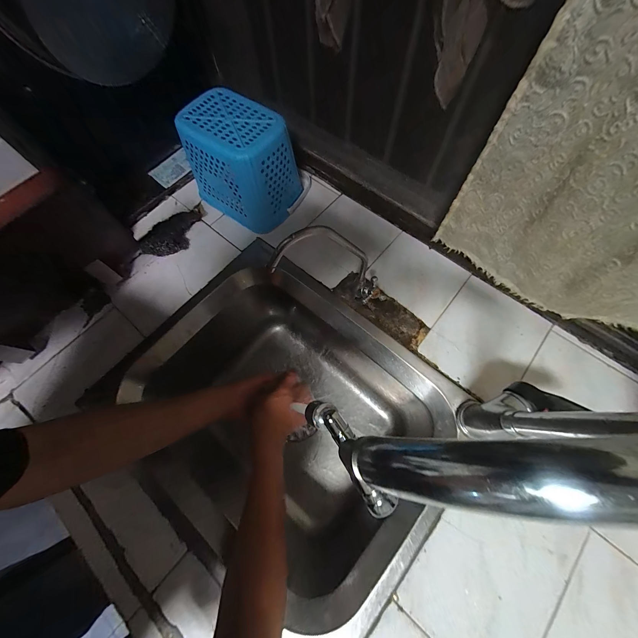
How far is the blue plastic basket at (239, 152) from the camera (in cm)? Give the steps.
Endpoints: (216, 87), (268, 233)
True size ≈ 27.9 cm
Size in pixels = √((268 - 216)² + (233 - 87)²) = 155 px
Focal length ≈ 270 px
Distance = focal length · true size / size in pixels = 270 · 27.9 / 155 = 48.6 cm
